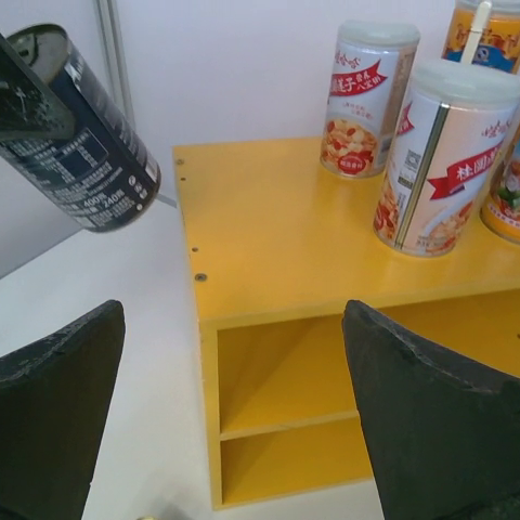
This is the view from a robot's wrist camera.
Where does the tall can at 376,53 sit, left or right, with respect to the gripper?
right
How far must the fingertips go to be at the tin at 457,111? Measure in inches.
7.5 in
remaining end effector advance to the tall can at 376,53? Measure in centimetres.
24.9 cm
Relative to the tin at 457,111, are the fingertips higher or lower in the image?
lower
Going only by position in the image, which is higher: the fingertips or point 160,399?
the fingertips
